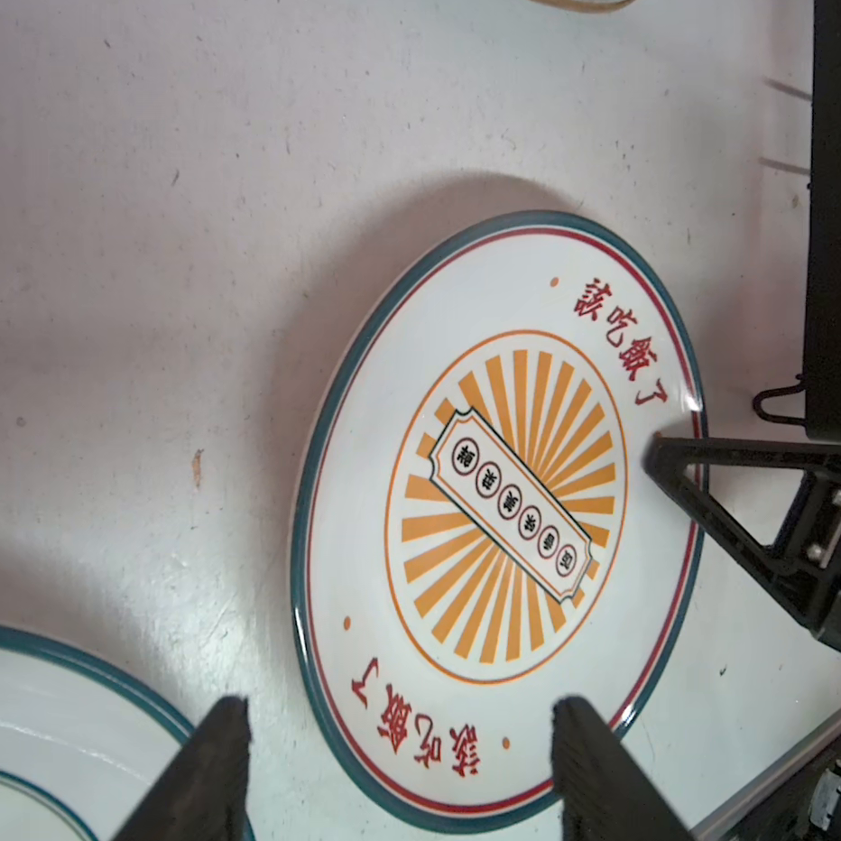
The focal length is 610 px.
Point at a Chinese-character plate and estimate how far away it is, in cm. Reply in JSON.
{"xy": [495, 553], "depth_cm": 22.3}
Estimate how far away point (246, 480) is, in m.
0.172
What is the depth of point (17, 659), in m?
0.122
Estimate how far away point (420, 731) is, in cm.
20.1
